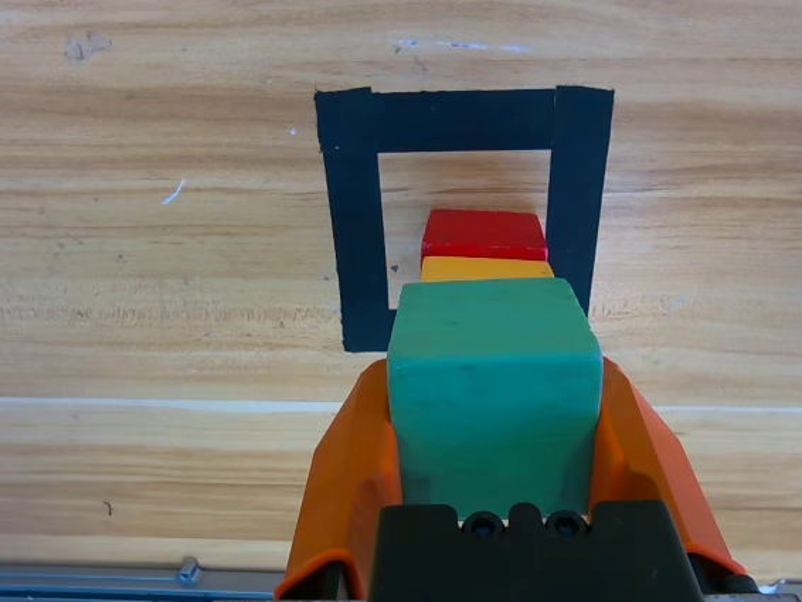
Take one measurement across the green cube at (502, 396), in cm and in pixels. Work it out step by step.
Physical span ≈ 4.1 cm
Endpoints: (390, 401), (600, 393)
Span in the image = √((600 - 390)² + (401 - 393)²) = 210 px
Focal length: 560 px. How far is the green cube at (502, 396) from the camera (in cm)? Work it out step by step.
Distance from the camera = focal length · physical span / span in the image = 560 · 4.1 / 210 = 10.9 cm
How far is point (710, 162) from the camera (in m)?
0.197
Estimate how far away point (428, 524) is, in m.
0.077
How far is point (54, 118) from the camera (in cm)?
19.9
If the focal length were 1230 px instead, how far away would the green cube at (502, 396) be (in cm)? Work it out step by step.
Distance from the camera = focal length · physical span / span in the image = 1230 · 4.1 / 210 = 24.0 cm
